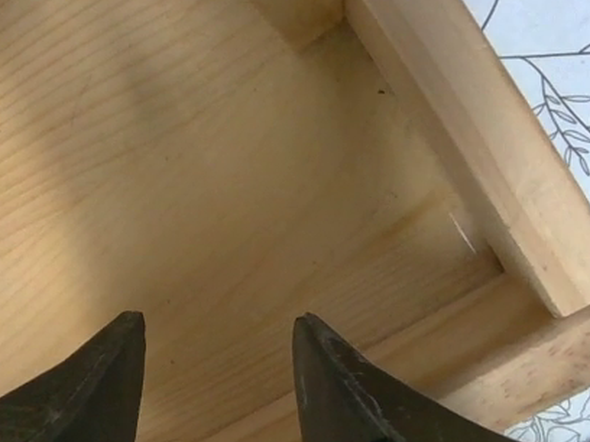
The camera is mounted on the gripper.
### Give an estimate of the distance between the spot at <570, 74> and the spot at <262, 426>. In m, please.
0.125

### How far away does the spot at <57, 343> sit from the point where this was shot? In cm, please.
19.1

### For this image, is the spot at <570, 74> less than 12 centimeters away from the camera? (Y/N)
N

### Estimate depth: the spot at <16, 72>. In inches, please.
7.2

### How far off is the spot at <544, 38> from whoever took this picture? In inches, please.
6.8

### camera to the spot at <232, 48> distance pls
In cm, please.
17.6

